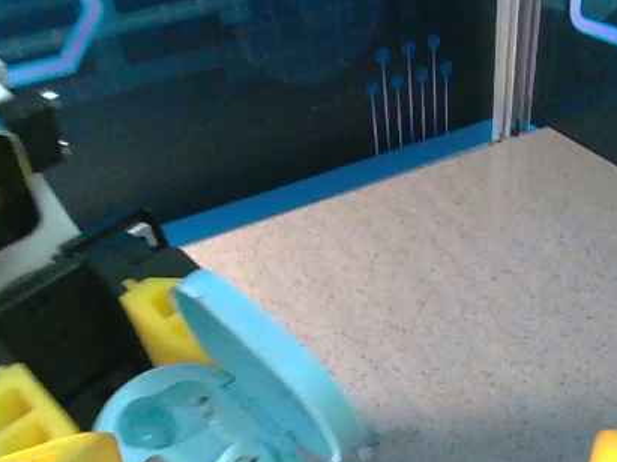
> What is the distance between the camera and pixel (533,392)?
45.1 cm.
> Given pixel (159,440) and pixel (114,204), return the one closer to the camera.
The closer one is pixel (159,440).
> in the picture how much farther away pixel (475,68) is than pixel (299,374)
66.9 cm more distance.
